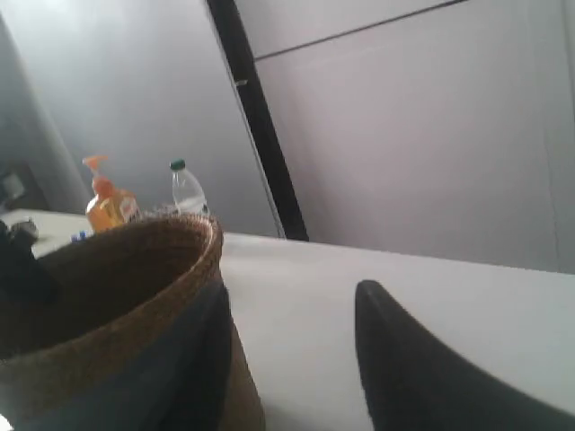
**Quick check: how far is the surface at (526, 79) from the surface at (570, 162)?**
about 18.9 cm

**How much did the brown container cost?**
Can't tell from the photo.

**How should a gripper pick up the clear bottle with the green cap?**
Gently around its body, kept upright.

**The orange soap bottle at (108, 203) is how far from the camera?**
about 80.3 cm

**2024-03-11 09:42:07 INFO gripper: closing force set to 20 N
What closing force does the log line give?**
The closing force was set to 20 N.

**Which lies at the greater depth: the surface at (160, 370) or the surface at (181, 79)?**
the surface at (181, 79)

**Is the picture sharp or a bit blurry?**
A bit blurry.

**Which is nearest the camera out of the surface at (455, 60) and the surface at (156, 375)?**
the surface at (156, 375)

